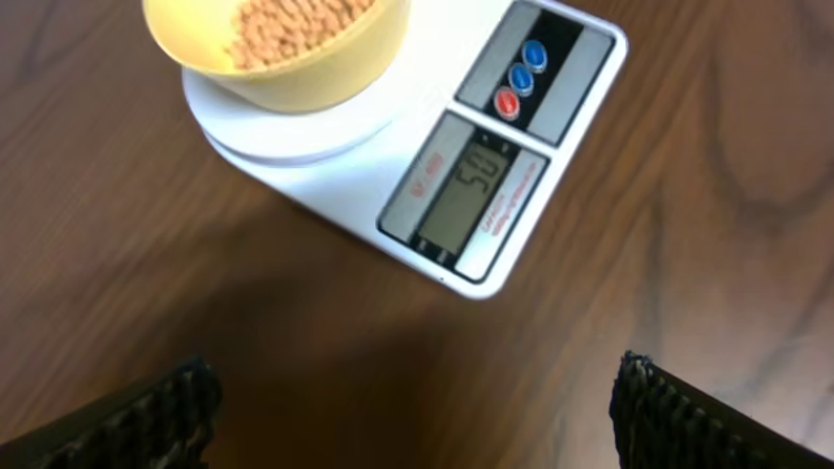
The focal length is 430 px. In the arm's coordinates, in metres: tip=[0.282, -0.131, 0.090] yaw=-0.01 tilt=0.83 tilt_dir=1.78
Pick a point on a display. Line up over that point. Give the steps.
Display: at (472, 194)
Spot straight below the gripper: (467, 387)
Error right in the image ≈ 0.006 m
Error up in the image ≈ 0.083 m
Image right, in the arm's axes = (cos(yaw), sin(yaw)) = (cos(-0.01), sin(-0.01)) = (1.000, -0.010)
Image up, in the arm's axes = (-sin(yaw), cos(yaw)) = (0.010, 1.000)
Move = error right × image right + error up × image up = 0.006 × (1.000, -0.010) + 0.083 × (0.010, 1.000) = (0.007, 0.083) m
New position = tip + move = (0.282, -0.131) + (0.007, 0.083) = (0.289, -0.048) m
Length of the move = √(0.007² + 0.083²) = 0.083 m
Already lined up (within 0.02 m)? 0.083 ≥ 0.02, so no
